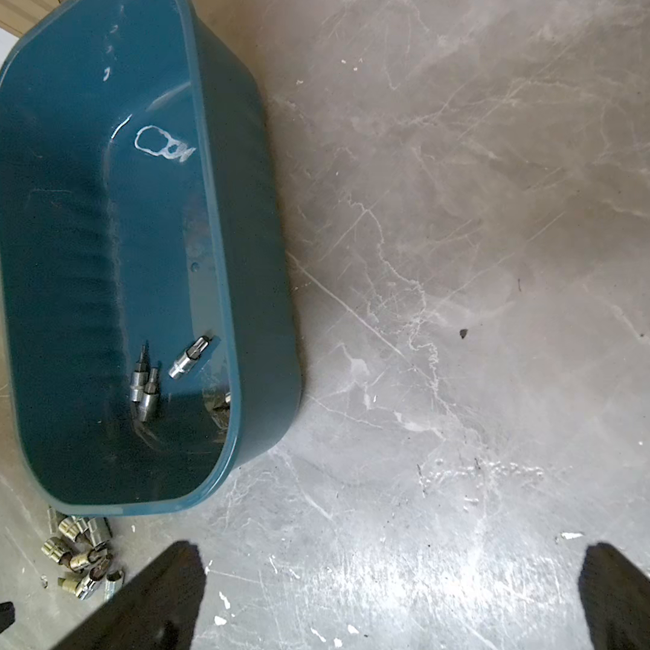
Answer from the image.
Operator: If you want to line up with the dark teal storage box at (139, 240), is it a left or a right move? Answer in JSON.
Robot: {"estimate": "left"}
Operator: Please tell me how far I should go up or down in the tool frame to center on the dark teal storage box. (in cm) Answer in JSON. Use signs: + is down.
Robot: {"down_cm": -1.3}
Operator: If the hand keeps moving straight where it points, how far until the fingertips are level with the dark teal storage box? (in cm) Answer in JSON.
Robot: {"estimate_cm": 21.5}
